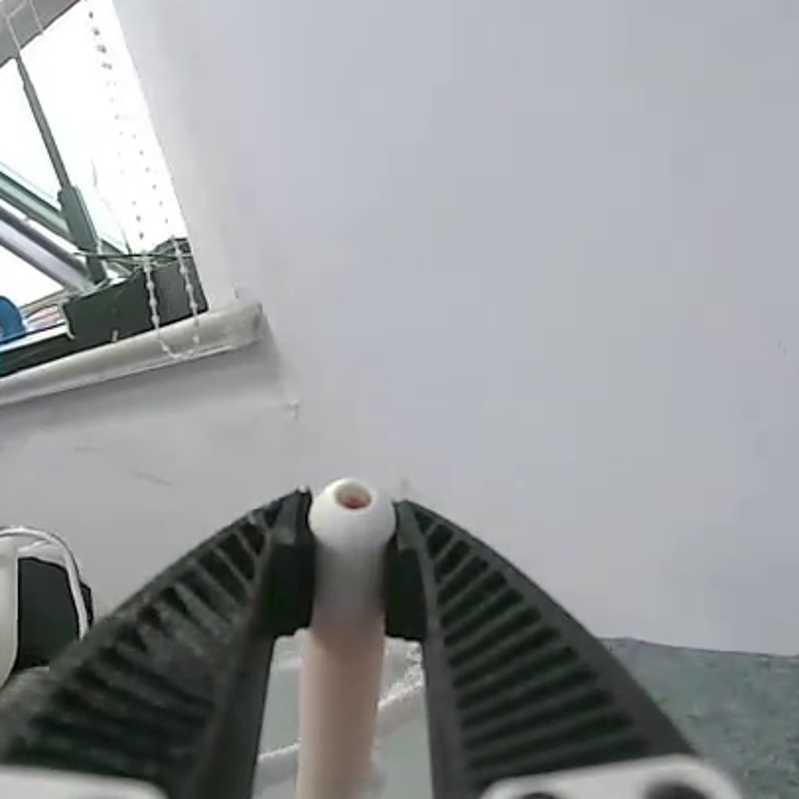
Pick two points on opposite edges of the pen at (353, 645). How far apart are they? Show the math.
Actual span: about 1.2 cm
Endpoints: (303, 642), (386, 647)
Apparent span = sqrt((386 - 303)^2 + (647 - 642)^2) = 83 px
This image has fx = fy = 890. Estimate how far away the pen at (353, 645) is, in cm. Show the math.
Depth = focal length * actual span / apparent span = 890 * 1.2 / 83 = 12.9 cm
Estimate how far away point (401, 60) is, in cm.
60.5
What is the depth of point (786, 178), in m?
0.466
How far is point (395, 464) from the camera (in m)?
0.728
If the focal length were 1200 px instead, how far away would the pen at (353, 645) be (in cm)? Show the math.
Depth = focal length * actual span / apparent span = 1200 * 1.2 / 83 = 17.3 cm
